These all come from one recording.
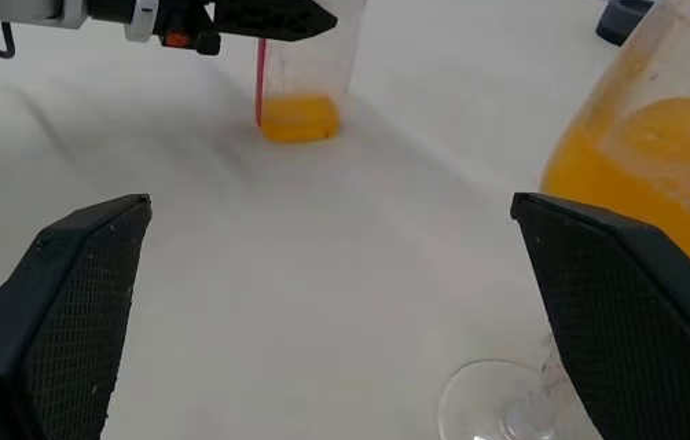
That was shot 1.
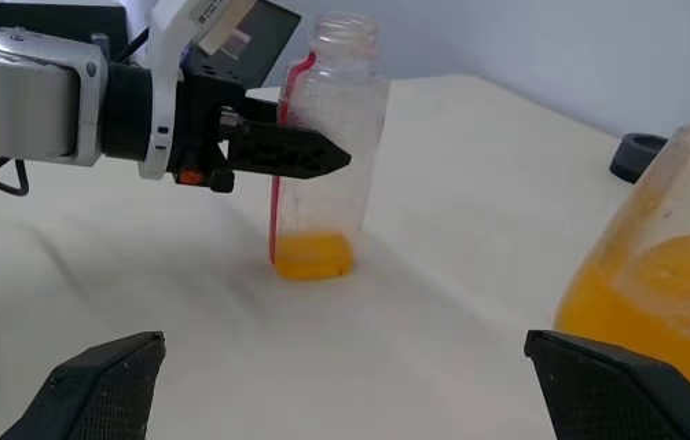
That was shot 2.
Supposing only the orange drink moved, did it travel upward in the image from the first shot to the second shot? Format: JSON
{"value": "no"}
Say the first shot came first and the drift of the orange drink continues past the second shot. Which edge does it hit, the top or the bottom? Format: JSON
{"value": "the bottom"}
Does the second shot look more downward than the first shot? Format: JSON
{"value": "no"}
